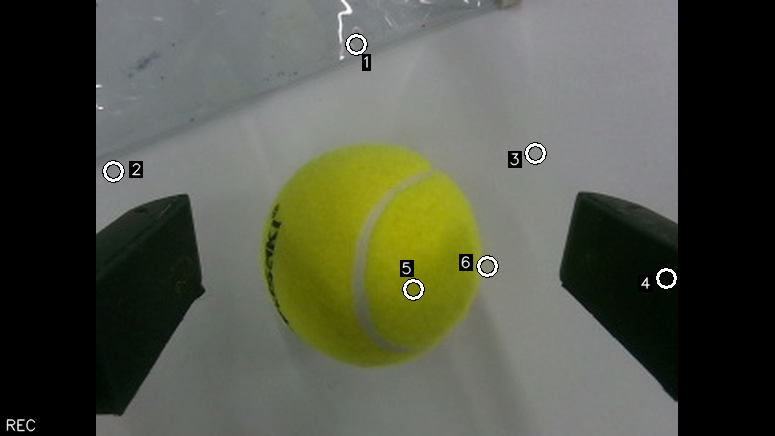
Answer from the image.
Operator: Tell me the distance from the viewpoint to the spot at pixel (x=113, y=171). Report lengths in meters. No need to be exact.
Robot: Approx. 0.15 m
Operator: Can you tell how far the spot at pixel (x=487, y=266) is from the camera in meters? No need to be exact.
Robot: Approx. 0.16 m
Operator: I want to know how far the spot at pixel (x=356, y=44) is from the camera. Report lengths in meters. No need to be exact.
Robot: Approx. 0.17 m
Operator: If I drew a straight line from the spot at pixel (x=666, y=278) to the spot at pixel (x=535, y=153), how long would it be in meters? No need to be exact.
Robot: Approx. 0.10 m
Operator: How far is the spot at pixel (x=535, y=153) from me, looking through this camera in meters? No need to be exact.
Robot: Approx. 0.17 m
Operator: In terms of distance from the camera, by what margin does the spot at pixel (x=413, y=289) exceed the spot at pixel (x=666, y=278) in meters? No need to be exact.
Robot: Approx. 0.02 m
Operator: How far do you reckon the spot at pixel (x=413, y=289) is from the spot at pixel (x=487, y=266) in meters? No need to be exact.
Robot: Approx. 0.07 m
